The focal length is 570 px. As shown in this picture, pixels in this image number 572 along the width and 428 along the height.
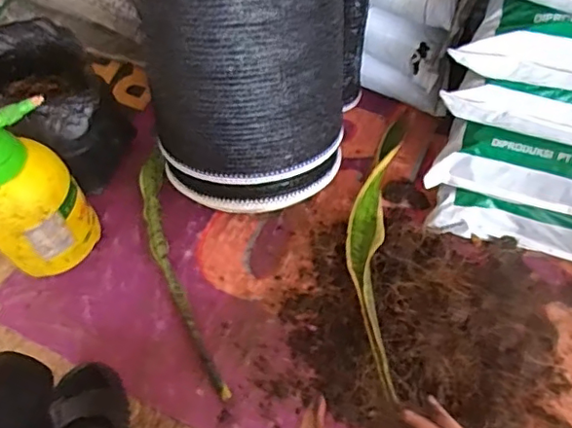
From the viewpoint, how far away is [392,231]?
81.1cm

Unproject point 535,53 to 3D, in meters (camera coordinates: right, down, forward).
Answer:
(0.278, -0.180, 0.645)

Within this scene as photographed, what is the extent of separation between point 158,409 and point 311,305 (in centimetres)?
23.7

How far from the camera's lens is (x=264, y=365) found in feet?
2.419

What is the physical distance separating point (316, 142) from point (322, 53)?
0.115 meters

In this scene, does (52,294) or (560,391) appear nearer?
(560,391)

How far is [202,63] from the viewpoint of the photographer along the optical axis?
63.8 centimetres

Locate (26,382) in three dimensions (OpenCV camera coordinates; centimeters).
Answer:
(-22.2, 14.5, 48.9)

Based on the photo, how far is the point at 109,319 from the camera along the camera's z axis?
78.1cm

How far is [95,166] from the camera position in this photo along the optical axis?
0.839 metres

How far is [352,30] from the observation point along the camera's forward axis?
0.825 meters

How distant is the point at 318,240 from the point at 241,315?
152mm

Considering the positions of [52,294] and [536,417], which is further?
[52,294]

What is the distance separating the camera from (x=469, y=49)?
26.79 inches

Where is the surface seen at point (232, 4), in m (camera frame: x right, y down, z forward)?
(-0.056, -0.218, 0.597)

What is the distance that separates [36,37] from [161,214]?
30.8cm

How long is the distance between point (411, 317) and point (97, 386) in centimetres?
39.7

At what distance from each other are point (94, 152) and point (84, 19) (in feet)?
0.981

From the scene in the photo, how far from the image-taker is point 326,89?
712mm

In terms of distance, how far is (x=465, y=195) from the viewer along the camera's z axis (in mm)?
801

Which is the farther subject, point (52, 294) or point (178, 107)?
point (52, 294)
